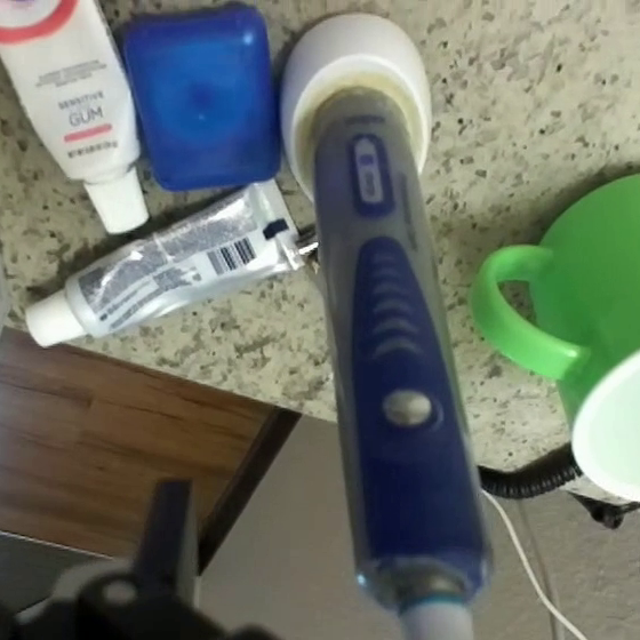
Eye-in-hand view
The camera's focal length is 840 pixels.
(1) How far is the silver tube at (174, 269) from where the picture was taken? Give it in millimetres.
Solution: 298 millimetres
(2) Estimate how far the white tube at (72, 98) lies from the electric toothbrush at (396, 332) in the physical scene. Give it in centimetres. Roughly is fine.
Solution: 14 centimetres
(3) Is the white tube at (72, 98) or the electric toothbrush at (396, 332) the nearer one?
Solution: the electric toothbrush
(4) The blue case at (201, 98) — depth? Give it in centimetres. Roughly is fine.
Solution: 25 centimetres
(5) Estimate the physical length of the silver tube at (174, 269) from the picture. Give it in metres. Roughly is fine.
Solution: 0.10 metres
